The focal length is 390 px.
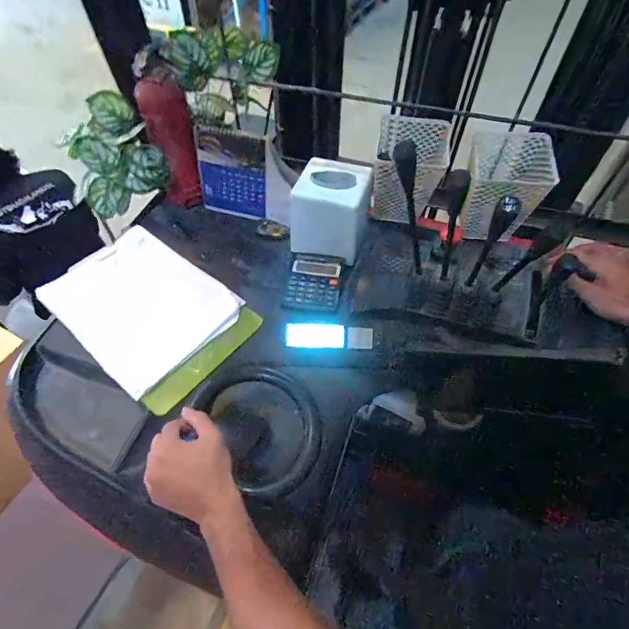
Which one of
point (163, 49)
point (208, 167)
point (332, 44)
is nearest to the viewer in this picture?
point (163, 49)

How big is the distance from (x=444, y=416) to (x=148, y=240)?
2.141ft

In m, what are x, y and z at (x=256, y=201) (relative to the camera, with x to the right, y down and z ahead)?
(-0.118, -0.230, 0.798)

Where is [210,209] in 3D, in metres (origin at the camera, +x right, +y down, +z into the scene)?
(-0.225, -0.228, 0.843)

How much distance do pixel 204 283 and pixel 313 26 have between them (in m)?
0.656

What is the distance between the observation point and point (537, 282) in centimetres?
59.3

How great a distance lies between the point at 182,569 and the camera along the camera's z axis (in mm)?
542

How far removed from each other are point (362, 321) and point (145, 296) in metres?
0.397

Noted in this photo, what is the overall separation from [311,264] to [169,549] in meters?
0.507

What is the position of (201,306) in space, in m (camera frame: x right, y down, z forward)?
(-0.198, -0.013, 0.688)

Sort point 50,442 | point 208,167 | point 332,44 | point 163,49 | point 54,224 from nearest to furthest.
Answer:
point 50,442, point 163,49, point 208,167, point 332,44, point 54,224

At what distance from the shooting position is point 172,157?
79.1 centimetres

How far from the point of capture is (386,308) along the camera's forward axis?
668 millimetres

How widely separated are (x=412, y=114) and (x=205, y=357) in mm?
539

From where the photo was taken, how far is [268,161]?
73.0 cm

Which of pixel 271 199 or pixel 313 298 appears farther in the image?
pixel 271 199

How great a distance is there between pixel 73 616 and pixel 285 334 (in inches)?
69.06

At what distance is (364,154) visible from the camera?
4.132 ft

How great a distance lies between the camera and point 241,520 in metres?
0.436

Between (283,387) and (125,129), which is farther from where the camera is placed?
(125,129)

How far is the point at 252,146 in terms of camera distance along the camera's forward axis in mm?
723

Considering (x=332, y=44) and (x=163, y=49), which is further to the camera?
(x=332, y=44)

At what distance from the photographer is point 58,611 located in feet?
5.002
